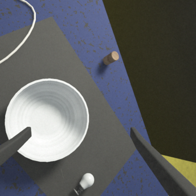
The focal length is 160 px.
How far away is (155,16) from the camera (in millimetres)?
580

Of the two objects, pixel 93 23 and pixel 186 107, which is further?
pixel 186 107

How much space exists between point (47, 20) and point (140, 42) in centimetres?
47.3

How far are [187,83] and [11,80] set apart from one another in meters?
0.564

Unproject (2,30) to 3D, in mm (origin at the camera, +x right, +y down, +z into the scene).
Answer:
(-158, -111, 256)

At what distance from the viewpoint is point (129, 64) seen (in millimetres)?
762

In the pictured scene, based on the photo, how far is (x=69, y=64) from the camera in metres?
0.310

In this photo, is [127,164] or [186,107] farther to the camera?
[186,107]

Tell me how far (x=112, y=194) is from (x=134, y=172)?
7.2 centimetres

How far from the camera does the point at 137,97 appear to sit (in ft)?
2.604

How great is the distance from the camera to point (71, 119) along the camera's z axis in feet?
0.949

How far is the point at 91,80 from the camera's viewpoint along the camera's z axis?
1.089 ft

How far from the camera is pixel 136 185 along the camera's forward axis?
36.3 cm

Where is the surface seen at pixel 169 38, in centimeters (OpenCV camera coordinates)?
(26.1, -21.4, 56.4)

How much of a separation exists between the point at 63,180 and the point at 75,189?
0.027 meters

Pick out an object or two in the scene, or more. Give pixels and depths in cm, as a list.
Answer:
- cylinder (111, 58): 32.7 cm
- bowl (48, 119): 27.4 cm
- bulb (84, 183): 27.9 cm

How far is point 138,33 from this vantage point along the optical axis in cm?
66.2

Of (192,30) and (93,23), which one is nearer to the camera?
(93,23)
